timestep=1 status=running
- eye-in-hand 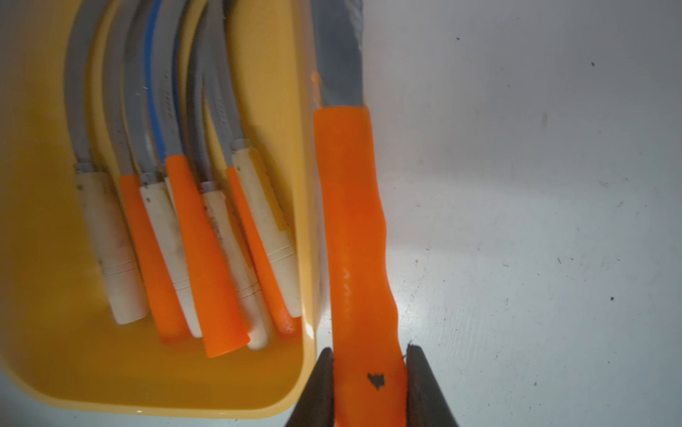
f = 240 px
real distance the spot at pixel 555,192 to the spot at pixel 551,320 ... 96 mm.
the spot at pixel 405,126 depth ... 177 mm.
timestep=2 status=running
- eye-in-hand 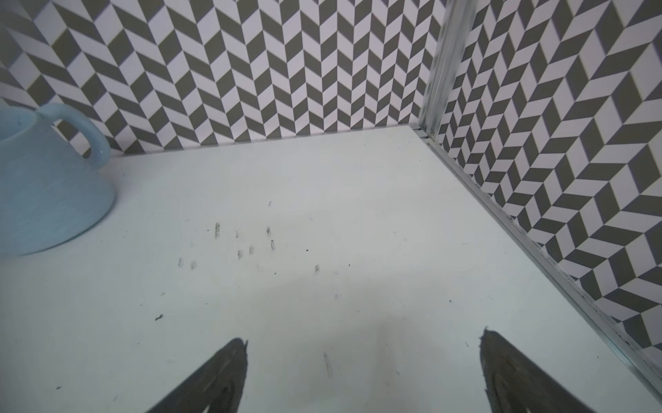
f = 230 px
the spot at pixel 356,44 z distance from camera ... 361 mm.
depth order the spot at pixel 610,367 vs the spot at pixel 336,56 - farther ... The spot at pixel 336,56.
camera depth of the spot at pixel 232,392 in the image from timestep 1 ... 176 mm.
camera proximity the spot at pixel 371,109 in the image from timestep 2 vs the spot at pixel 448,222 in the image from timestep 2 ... The spot at pixel 448,222 in the image from timestep 2.
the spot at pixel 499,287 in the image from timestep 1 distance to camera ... 190 mm.
